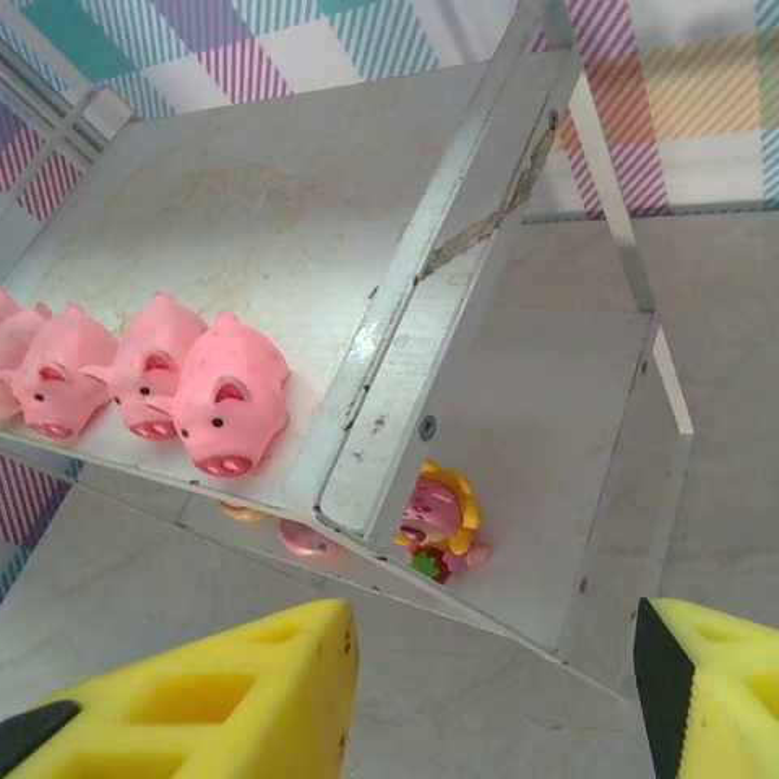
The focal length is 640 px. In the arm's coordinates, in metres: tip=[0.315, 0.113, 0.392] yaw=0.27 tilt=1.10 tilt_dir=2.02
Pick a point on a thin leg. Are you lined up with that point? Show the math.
Thin leg: pixel (632, 260)
Going straight down, the gripper lands: below the picture
Error right in the picture ≈ 0.022 m
Error up in the picture ≈ 0.227 m
Picture right, in the arm's axes = (cos(yaw), sin(yaw)) = (cos(0.27), sin(0.27)) = (0.964, 0.267)
Picture up, in the arm's axes = (-sin(yaw), cos(yaw)) = (-0.267, 0.964)
Move = error right × picture right + error up × picture up = 0.022 × (0.964, 0.267) + 0.227 × (-0.267, 0.964) = (-0.039, 0.225) m
Goal = tip + move = (0.315, 0.113) + (-0.039, 0.225) = (0.276, 0.338) m
Length of the move = √((-0.039)² + 0.225²) = 0.228 m
Lined up (within 0.02 m)? 0.228 ≥ 0.02, so no
